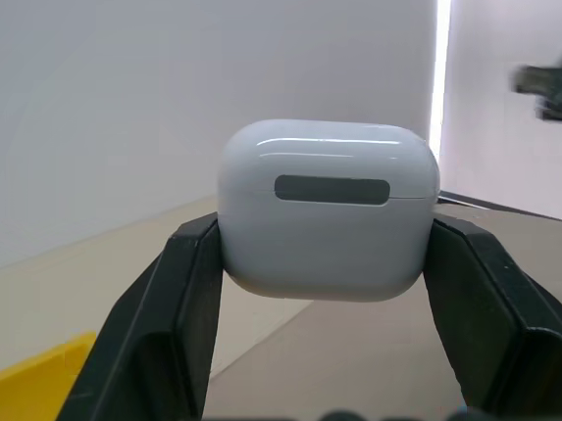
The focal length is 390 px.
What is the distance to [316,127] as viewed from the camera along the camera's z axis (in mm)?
87

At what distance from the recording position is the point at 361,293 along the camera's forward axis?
90 mm

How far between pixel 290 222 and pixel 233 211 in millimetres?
13

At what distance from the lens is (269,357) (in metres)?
0.337

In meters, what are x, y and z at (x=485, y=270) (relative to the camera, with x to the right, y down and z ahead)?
(0.037, 0.011, 0.068)

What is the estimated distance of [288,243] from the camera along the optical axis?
0.285 feet

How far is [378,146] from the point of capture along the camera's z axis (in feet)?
0.269

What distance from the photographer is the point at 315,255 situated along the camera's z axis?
87 mm

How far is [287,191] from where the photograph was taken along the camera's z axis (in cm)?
8.4

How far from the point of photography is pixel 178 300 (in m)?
0.064

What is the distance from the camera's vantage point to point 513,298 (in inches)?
2.46

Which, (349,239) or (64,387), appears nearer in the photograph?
(349,239)

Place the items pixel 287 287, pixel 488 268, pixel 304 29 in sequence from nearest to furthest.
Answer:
pixel 488 268 → pixel 287 287 → pixel 304 29

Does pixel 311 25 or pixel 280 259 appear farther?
pixel 311 25

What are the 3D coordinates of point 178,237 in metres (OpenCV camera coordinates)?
(-0.022, 0.006, 0.084)

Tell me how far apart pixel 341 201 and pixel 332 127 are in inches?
0.68

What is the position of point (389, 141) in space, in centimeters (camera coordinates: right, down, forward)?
(2.3, -1.5, 8.3)

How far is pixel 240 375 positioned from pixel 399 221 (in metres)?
0.275

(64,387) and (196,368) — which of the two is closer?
(196,368)

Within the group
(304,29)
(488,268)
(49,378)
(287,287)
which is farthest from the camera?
(304,29)

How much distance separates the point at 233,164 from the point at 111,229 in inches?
24.10

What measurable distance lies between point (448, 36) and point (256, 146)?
112.0 centimetres

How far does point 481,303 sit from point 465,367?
14 mm
